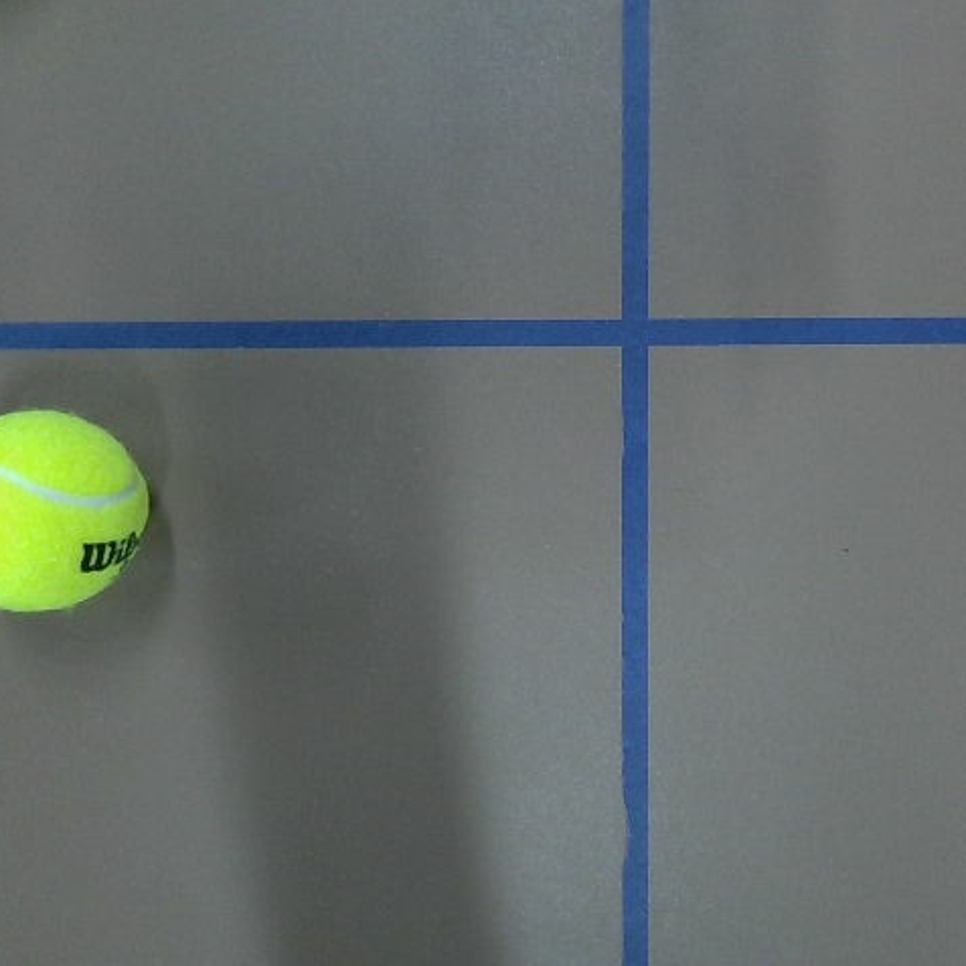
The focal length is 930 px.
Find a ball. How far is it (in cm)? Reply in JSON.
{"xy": [43, 495], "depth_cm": 29.4}
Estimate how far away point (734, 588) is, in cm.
36.1
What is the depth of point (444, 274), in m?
0.352
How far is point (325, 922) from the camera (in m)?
0.365
